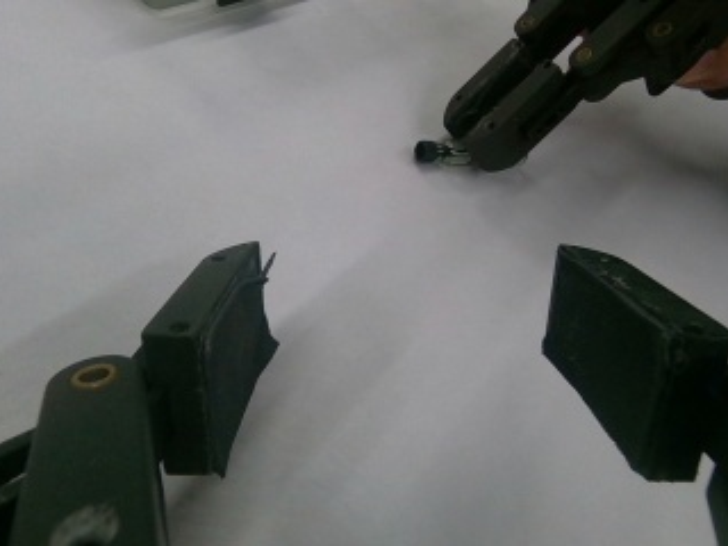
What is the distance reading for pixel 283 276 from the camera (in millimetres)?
142

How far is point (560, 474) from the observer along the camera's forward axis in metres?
0.14

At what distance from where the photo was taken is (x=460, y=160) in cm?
19.2

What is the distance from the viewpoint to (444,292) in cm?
16.1

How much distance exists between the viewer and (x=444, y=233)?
174mm

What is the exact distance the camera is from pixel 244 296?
0.297 feet

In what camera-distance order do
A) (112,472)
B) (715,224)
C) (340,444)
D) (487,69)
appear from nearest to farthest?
1. (112,472)
2. (340,444)
3. (487,69)
4. (715,224)

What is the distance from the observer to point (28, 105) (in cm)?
13.9

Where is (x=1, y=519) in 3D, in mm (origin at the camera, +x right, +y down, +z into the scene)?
(-42, 29, 56)

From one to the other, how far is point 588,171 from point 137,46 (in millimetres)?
193

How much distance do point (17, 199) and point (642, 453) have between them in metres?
0.14

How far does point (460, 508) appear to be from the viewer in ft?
0.41

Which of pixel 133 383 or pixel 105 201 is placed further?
pixel 105 201

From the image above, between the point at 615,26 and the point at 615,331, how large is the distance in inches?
5.38

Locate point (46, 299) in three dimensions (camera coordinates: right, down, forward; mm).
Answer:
(-75, 6, 115)

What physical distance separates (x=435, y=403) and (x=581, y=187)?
13.4 centimetres

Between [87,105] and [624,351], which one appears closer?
[624,351]

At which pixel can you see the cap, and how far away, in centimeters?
(428, 149), 18.4 centimeters
